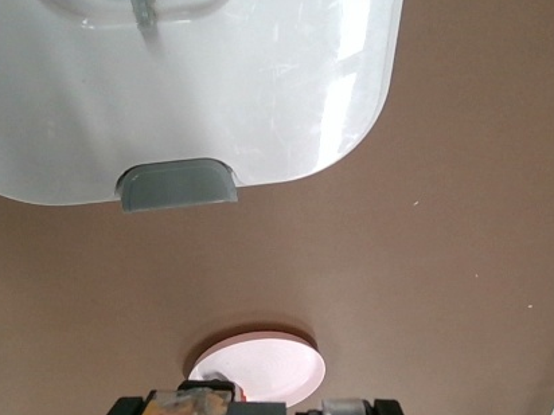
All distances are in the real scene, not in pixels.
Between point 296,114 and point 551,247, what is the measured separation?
0.49 metres

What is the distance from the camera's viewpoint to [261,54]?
0.818ft

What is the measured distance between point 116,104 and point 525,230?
1.654ft

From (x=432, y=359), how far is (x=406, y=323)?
117 millimetres

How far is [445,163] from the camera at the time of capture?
1.676 ft

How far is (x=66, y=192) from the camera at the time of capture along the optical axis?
281mm

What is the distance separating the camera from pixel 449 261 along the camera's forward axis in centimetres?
60.9

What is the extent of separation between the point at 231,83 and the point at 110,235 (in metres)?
0.30

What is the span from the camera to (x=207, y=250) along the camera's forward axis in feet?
1.77

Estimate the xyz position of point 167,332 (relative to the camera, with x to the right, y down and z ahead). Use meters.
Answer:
(-0.130, 0.149, 0.614)

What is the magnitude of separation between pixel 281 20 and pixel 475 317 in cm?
57.9

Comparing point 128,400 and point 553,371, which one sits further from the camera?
point 553,371

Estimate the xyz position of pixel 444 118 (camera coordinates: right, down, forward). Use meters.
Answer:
(0.153, -0.080, 0.476)

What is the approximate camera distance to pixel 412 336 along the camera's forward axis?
27.62 inches

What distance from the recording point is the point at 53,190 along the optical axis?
27.8 cm

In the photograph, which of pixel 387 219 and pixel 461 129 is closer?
pixel 461 129

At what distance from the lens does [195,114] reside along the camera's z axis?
263 mm

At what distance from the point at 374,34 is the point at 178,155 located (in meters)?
0.12

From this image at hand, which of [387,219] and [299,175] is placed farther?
[387,219]

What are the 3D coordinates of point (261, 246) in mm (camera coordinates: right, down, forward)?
(-16, 41, 545)

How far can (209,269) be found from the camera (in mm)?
556

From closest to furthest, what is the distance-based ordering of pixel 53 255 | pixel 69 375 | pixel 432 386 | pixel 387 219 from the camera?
pixel 53 255
pixel 387 219
pixel 69 375
pixel 432 386

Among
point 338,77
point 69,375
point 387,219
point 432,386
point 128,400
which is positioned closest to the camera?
point 128,400
